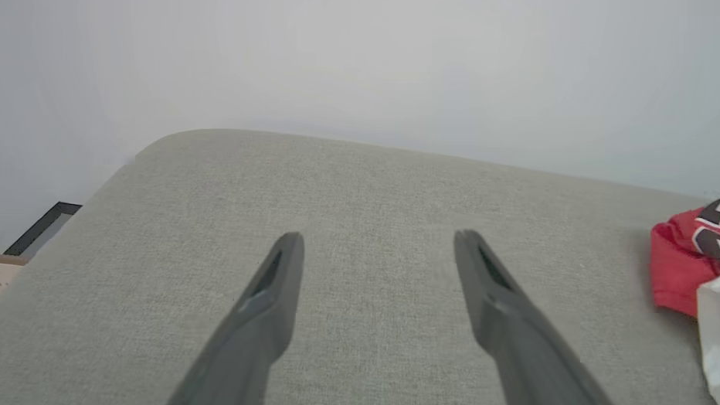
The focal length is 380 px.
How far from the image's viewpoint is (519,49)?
51.7 centimetres

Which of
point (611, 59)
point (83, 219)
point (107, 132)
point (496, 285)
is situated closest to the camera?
point (496, 285)

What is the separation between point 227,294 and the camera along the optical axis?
0.279 m

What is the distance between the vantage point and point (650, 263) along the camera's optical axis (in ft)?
1.034

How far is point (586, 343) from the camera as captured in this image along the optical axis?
0.860 feet

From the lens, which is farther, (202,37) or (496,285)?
(202,37)

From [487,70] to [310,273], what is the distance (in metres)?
0.416

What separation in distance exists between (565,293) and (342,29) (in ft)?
1.396

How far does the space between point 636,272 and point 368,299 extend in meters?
0.235

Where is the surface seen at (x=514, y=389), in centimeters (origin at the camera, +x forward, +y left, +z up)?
(6.9, -2.8, -3.5)

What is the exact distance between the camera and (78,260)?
0.304 metres

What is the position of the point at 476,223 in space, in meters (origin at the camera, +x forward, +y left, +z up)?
(0.351, -0.109, -0.020)

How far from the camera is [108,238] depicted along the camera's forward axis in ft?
1.055

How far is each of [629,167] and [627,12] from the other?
27.7 centimetres

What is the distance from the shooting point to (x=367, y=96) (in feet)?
1.899

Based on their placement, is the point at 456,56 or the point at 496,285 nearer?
the point at 496,285

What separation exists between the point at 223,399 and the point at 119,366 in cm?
22.3

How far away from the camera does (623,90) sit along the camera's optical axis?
54.3 cm

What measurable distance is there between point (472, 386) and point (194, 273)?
0.212 m

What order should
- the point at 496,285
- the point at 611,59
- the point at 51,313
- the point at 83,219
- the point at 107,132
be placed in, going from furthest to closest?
1. the point at 107,132
2. the point at 611,59
3. the point at 83,219
4. the point at 51,313
5. the point at 496,285

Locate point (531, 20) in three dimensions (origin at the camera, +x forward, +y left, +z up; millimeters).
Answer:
(489, -233, 248)

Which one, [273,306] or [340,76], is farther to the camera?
[340,76]

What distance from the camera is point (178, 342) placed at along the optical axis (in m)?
0.251
